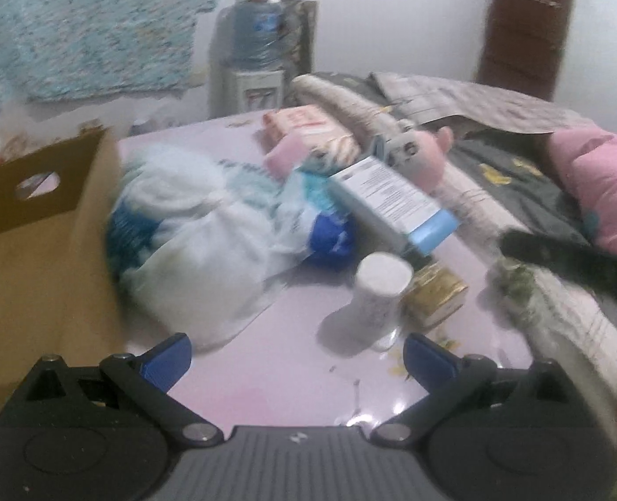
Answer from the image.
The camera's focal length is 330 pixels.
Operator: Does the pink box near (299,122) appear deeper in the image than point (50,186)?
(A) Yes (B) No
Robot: (A)
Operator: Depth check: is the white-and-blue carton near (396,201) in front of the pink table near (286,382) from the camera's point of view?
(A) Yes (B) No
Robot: (B)
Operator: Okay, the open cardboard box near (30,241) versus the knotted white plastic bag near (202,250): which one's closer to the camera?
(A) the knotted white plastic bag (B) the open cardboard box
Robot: (A)
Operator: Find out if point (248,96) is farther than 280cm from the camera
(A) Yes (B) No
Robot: (B)
